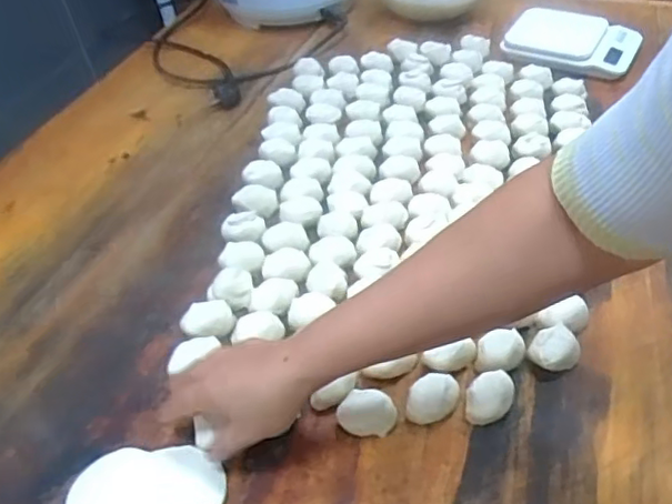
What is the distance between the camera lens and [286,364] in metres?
0.458

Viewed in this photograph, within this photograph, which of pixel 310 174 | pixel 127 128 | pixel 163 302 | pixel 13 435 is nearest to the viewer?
pixel 13 435

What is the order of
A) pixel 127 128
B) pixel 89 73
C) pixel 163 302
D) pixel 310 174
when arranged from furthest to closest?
pixel 89 73 > pixel 127 128 > pixel 310 174 > pixel 163 302

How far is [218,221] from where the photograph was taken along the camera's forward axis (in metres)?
0.788

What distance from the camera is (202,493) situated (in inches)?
20.83

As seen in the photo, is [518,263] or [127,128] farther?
[127,128]

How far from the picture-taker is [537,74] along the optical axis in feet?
3.026

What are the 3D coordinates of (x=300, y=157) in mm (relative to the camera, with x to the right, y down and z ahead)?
(-42, -121, 827)

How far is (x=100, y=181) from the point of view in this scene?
3.000ft

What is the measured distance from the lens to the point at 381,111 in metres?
0.894

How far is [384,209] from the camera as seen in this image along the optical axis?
2.410 ft

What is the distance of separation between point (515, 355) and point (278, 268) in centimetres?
25.7

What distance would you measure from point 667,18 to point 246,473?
1073mm

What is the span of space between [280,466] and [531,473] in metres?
0.205

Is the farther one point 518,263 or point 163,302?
point 163,302

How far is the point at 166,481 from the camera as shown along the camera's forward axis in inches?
21.28

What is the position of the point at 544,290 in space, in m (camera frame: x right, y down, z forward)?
(0.130, 0.024, 0.385)

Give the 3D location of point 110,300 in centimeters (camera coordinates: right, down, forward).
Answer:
(-23.2, 5.0, 72.1)

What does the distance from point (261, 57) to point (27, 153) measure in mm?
409

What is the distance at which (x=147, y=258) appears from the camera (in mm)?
764

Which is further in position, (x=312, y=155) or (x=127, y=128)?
(x=127, y=128)

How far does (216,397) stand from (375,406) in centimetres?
13.2

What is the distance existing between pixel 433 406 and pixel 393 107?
0.480 metres
